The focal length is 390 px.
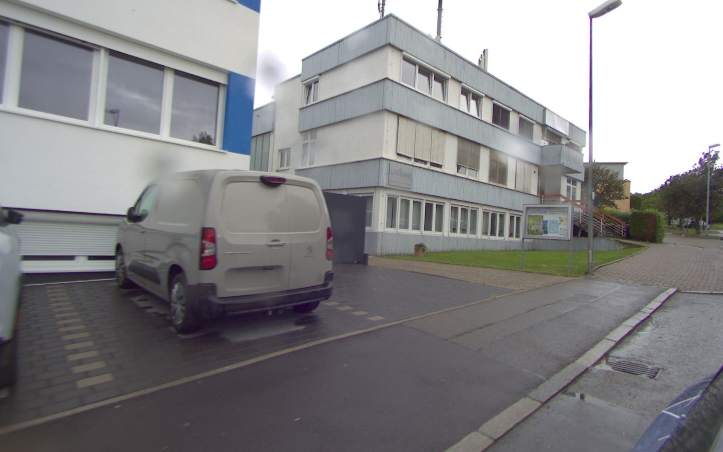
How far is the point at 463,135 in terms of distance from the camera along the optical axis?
2059 centimetres

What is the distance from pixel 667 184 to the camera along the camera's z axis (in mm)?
42243

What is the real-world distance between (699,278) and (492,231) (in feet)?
48.4

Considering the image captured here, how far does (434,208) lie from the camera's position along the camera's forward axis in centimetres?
1928

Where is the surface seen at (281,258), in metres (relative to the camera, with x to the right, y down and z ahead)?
(-0.89, 0.35, 4.39)

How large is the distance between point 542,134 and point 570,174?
206 inches

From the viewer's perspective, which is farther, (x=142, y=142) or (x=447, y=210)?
(x=447, y=210)

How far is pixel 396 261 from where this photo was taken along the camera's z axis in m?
13.6

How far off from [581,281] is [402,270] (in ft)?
13.9

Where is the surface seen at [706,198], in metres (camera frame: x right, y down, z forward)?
(33.19, -2.56, 37.83)

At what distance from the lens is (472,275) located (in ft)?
31.8

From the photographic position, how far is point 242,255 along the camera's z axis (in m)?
4.08

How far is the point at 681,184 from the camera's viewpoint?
1536 inches

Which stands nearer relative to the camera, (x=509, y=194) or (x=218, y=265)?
(x=218, y=265)

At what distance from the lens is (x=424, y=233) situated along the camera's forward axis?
18.6 m

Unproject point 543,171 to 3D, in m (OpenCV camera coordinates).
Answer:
(13.81, -4.00, 29.82)

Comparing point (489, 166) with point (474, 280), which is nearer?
point (474, 280)

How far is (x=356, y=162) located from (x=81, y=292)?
41.1ft

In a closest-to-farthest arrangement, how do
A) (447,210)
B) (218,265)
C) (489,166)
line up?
1. (218,265)
2. (447,210)
3. (489,166)

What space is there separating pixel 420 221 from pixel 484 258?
4590mm

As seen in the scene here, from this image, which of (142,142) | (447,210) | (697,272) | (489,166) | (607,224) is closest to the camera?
(142,142)

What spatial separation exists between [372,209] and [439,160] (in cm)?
461

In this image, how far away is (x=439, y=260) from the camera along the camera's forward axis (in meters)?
14.3
